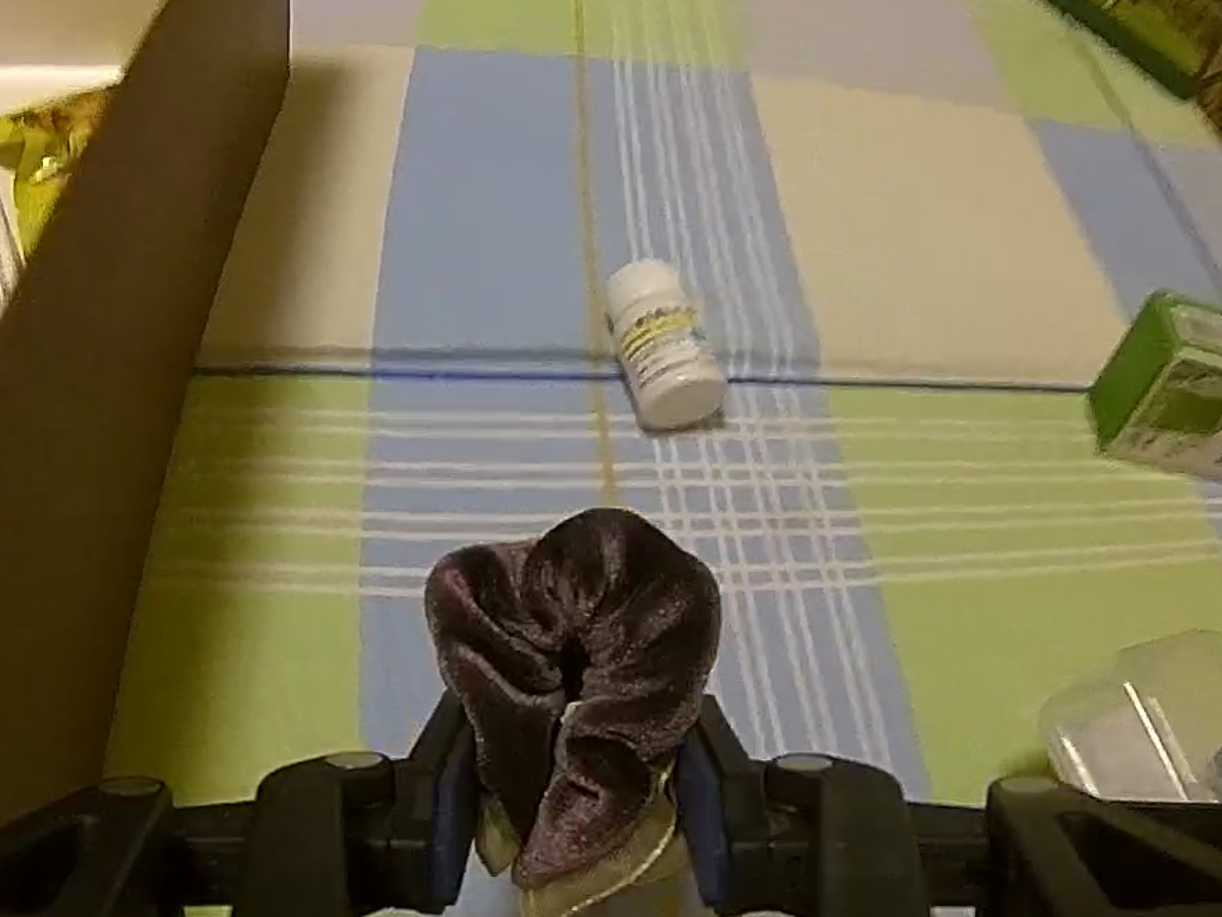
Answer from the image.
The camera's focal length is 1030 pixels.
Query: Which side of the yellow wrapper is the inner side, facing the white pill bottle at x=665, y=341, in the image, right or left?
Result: right
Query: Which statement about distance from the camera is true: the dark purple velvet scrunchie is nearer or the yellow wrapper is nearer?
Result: the dark purple velvet scrunchie is nearer
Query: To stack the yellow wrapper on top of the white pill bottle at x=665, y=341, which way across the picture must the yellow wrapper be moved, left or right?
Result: right
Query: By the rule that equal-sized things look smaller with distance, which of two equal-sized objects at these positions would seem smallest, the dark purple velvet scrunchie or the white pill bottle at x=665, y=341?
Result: the white pill bottle
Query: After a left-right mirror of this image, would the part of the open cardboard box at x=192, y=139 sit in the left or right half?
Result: right
